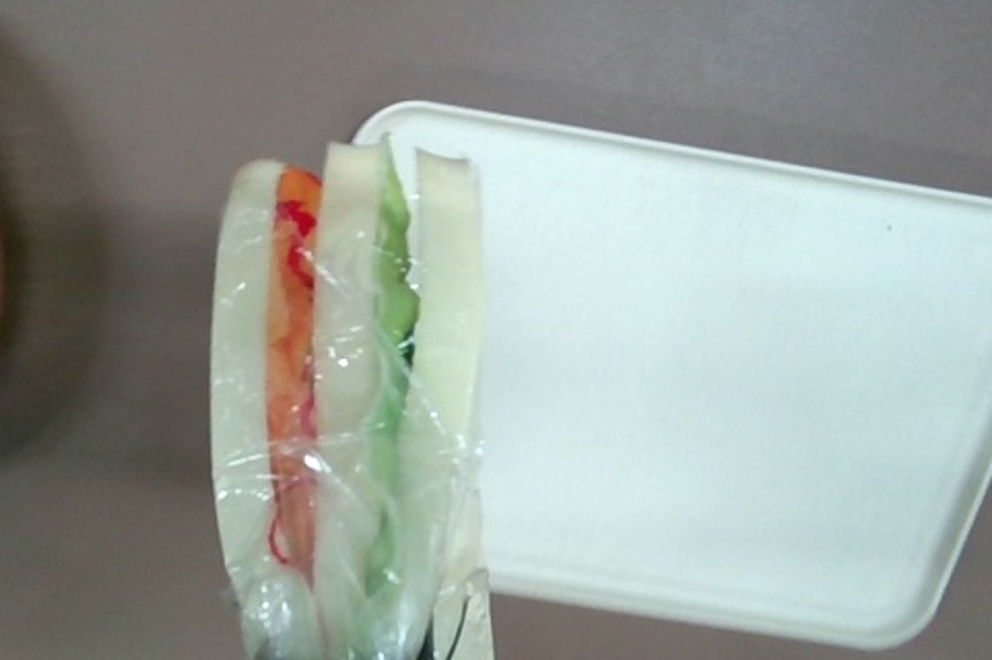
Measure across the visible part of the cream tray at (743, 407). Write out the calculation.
True size ≈ 26.9 cm
Edge pixels: (645, 616), (724, 154)
Size in pixels = √((724 - 645)² + (616 - 154)²) = 469 px
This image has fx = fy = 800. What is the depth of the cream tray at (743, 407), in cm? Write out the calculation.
Distance = focal length · true size / size in pixels = 800 · 26.9 / 469 = 45.9 cm
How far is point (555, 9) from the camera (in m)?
0.39
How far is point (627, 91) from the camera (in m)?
0.40
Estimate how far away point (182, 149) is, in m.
0.41
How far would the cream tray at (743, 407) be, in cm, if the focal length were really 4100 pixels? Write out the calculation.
Distance = focal length · true size / size in pixels = 4100 · 26.9 / 469 = 235.2 cm
